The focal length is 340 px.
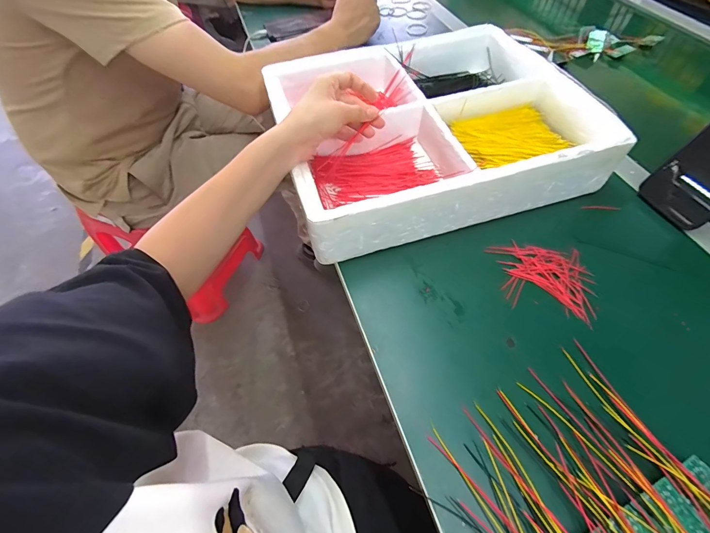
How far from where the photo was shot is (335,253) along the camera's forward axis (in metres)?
0.38

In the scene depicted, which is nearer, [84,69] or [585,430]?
[585,430]

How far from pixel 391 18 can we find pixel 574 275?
68.2 cm

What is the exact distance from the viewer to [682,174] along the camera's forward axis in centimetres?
39.6

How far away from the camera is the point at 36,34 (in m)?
0.49

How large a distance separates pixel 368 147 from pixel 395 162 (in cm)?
4.4

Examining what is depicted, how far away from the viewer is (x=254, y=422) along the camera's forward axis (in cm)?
101.0

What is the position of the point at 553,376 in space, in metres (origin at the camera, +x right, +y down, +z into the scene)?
(0.182, 0.102, 0.315)

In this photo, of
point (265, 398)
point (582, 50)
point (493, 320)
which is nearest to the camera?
point (493, 320)

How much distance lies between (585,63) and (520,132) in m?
0.39

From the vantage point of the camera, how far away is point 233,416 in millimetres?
1009

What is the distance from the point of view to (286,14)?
784 millimetres

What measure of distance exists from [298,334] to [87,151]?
74.7cm

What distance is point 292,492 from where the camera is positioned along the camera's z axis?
372 millimetres

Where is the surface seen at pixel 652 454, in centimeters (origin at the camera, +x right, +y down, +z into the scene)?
(23.1, 14.6, 26.6)

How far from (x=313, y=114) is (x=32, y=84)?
0.55 m

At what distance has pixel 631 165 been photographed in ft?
1.51

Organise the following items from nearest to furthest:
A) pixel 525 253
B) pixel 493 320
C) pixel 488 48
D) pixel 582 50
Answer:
pixel 493 320, pixel 525 253, pixel 488 48, pixel 582 50

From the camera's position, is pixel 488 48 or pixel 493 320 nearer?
pixel 493 320

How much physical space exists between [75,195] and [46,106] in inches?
7.91

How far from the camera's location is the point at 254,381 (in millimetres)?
1053

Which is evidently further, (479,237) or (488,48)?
(488,48)

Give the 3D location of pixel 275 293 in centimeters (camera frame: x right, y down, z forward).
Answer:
(-28.8, 9.9, 123.5)
